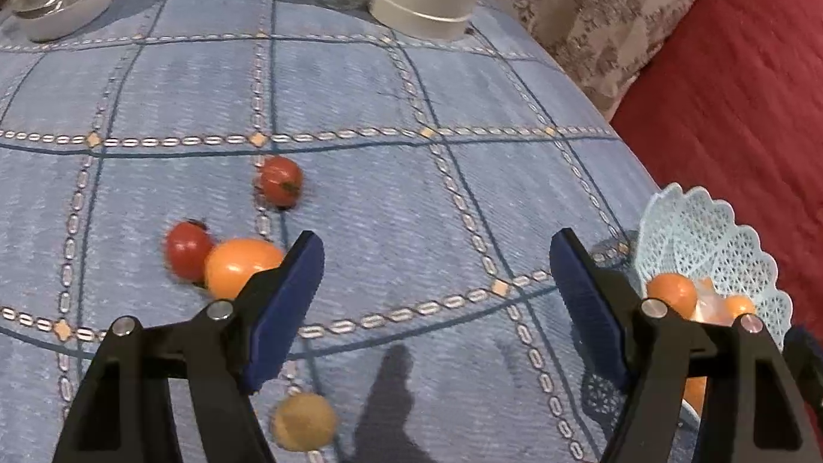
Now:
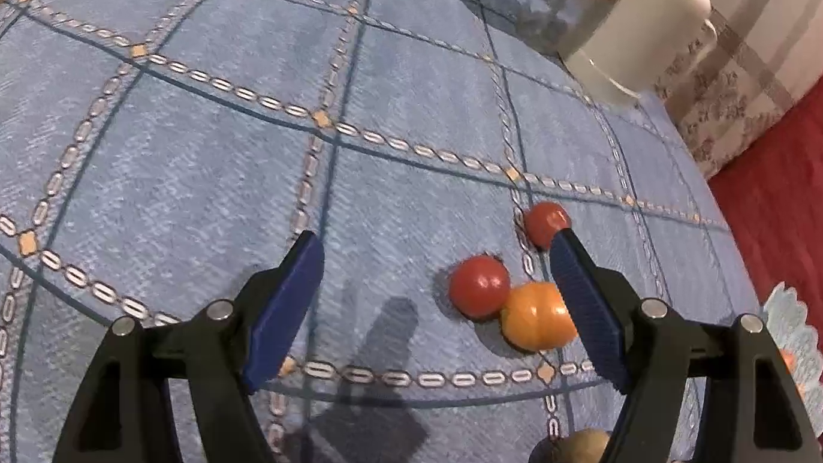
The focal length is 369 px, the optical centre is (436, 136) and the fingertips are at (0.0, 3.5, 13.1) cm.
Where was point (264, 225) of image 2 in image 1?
[53, 232]
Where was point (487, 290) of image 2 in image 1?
[185, 252]
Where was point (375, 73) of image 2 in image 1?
[136, 87]
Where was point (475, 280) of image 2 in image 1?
[175, 245]
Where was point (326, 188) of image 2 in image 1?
[92, 193]
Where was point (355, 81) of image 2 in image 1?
[120, 99]
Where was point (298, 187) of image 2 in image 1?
[73, 198]
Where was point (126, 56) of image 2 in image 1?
out of view
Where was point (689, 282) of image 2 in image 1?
[533, 207]
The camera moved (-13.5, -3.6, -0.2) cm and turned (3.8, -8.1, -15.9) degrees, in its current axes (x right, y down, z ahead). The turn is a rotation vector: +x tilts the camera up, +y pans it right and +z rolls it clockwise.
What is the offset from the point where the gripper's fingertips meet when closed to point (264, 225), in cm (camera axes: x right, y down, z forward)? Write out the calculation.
In image 1: (53, 232)
Lens distortion: too large to triangulate
Depth by eye ≈ 14.9 cm
Right of the camera ≈ -7.7 cm
Down from the camera ≈ 4.0 cm
From the fingertips = (right, down, depth) - fingertips = (-7.7, 4.0, 14.9) - (0.0, 3.5, 13.1) = (-7.7, 0.5, 1.8) cm
Between the fingers? no
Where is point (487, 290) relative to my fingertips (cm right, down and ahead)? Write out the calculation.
In image 1: (185, 252)
Lens distortion: too large to triangulate
Depth by eye ≈ 15.1 cm
Right of the camera ≈ 2.3 cm
Down from the camera ≈ 6.8 cm
From the fingertips = (right, down, depth) - fingertips = (2.3, 6.8, 15.1) - (0.0, 3.5, 13.1) = (2.3, 3.3, 2.0) cm
Between the fingers? no
